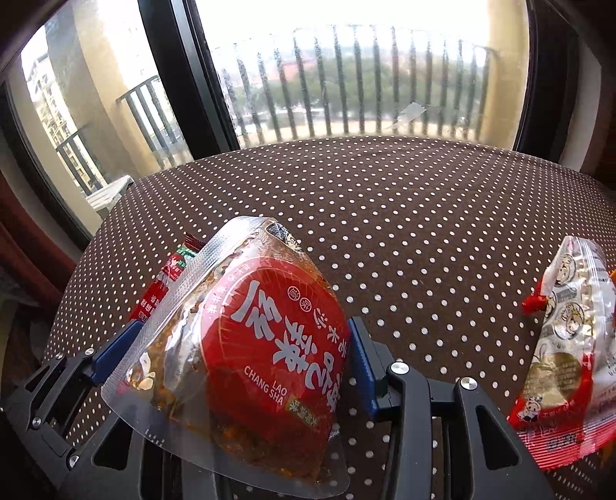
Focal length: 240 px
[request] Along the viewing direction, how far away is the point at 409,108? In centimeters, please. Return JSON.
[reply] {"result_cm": 39.7}
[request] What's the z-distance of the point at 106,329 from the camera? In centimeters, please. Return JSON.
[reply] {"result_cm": 15.5}
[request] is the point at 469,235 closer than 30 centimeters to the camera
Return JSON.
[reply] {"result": true}
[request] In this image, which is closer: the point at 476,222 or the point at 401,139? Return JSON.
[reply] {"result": "point at 476,222"}
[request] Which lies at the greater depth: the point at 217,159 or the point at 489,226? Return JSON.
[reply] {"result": "point at 217,159"}
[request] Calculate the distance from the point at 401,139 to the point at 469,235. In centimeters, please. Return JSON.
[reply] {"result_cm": 17.1}
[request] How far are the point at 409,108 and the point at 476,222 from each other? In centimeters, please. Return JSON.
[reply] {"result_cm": 38.7}
